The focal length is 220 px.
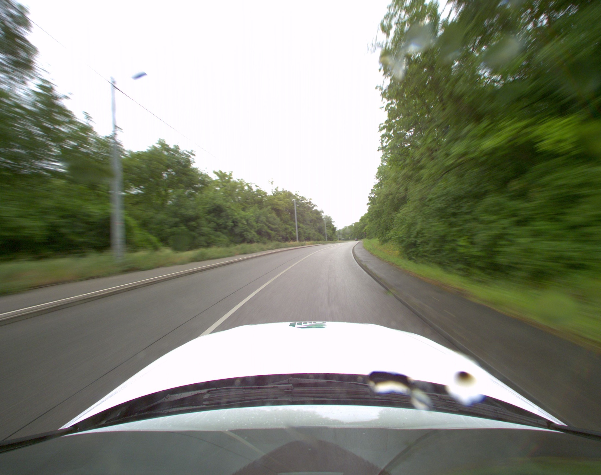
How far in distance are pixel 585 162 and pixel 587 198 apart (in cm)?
171

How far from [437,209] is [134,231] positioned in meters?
15.9

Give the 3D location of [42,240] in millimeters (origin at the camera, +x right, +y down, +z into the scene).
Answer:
(-11738, 198, 10075)

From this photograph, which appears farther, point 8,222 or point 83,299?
point 8,222

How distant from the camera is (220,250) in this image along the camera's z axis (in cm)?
1825

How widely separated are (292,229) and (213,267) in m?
38.7

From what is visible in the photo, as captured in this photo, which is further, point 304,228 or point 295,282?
point 304,228

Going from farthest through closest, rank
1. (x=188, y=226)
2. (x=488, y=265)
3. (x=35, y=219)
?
(x=188, y=226)
(x=35, y=219)
(x=488, y=265)

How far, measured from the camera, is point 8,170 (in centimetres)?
1377

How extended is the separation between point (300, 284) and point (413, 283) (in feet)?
11.1

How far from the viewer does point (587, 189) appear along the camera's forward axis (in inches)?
198

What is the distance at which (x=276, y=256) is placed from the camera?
17.8 m

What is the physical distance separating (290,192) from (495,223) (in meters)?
61.9

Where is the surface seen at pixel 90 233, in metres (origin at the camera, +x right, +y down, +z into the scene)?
(-11.06, -0.14, 11.61)

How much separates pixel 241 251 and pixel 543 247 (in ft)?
65.3

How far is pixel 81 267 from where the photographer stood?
8599 millimetres

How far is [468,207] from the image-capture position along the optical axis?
9325 millimetres

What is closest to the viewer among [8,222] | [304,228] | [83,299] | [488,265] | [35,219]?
[83,299]

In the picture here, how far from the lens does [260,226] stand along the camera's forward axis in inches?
1270

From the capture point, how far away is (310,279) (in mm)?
8302

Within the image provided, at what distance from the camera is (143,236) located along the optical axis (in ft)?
51.6

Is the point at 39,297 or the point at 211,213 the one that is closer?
the point at 39,297

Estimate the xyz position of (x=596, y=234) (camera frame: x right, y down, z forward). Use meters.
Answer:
(6.15, -0.04, 4.75)
